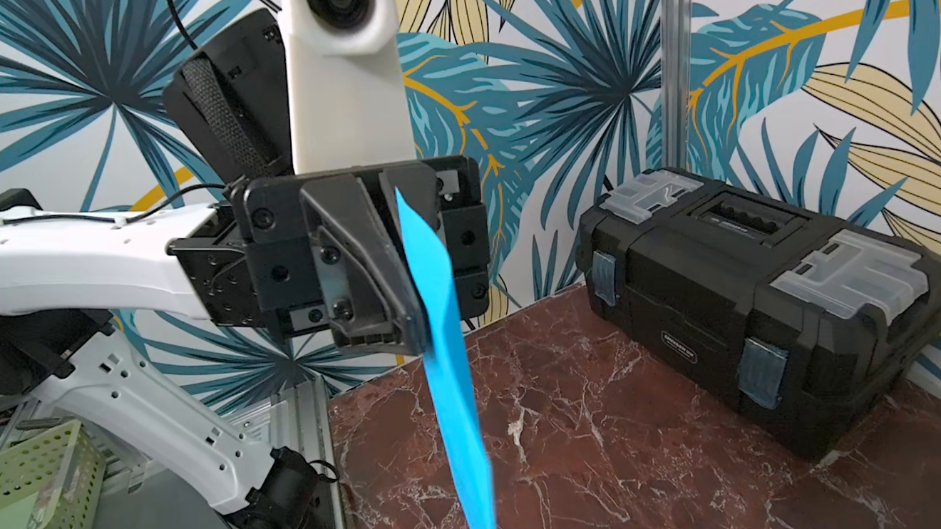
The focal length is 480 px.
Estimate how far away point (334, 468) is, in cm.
67.5
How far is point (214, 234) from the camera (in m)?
0.298
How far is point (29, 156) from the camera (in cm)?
55.4
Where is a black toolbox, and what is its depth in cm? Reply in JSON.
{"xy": [793, 307], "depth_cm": 48.3}
